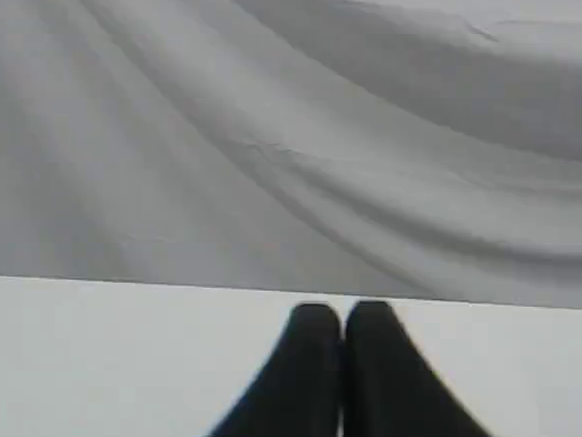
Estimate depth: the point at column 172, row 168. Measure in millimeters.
about 1399 mm
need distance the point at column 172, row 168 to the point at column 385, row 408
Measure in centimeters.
about 132.8 cm
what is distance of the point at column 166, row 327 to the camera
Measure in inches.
about 26.3 in
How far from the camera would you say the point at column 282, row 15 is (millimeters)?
about 1271 mm
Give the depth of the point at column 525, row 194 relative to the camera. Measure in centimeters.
about 130.8 cm
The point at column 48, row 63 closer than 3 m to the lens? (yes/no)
yes
